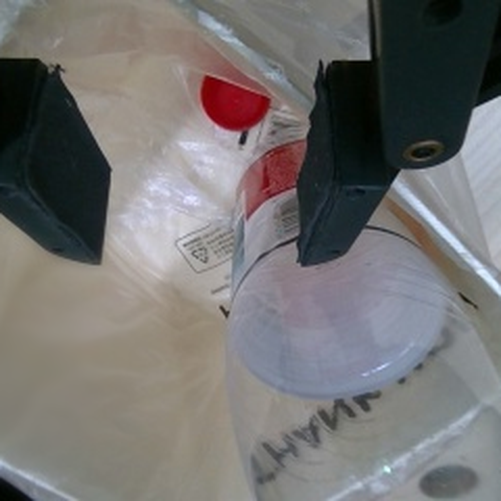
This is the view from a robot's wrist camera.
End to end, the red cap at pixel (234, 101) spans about 3.0 cm.
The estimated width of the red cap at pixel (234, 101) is 2.0 cm.
